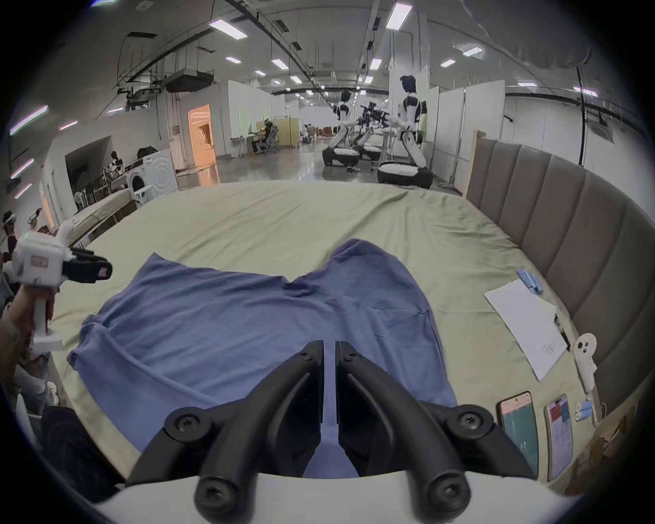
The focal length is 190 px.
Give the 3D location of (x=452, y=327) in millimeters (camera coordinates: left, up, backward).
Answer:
(-198, -103, -255)

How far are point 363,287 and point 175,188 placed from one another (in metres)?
3.323

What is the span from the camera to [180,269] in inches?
13.43

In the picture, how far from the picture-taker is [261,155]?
5.792m

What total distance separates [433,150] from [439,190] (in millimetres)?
1411

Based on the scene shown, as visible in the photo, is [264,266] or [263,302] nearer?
[263,302]

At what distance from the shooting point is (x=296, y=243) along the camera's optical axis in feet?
1.459

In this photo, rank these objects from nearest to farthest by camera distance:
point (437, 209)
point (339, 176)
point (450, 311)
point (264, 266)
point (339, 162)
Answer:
1. point (450, 311)
2. point (264, 266)
3. point (437, 209)
4. point (339, 176)
5. point (339, 162)

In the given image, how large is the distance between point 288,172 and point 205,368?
3798 mm

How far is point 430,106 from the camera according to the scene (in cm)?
290.2

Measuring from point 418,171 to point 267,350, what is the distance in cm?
249.9

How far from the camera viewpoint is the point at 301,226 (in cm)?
51.3

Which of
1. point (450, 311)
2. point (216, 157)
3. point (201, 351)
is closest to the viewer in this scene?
point (201, 351)

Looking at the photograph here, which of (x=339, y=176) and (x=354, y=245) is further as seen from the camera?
(x=339, y=176)

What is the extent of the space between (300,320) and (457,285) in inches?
11.99

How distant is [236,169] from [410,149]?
409.7 centimetres

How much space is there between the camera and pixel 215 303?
28.6 centimetres

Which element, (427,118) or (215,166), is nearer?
(427,118)

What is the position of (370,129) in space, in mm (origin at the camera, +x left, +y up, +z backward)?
(-1052, 3259, -3980)

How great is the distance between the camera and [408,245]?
17.32 inches

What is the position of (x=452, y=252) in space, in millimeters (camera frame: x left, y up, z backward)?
(-312, 25, -421)

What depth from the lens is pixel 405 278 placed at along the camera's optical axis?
0.321 meters

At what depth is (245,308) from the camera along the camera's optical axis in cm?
28.6
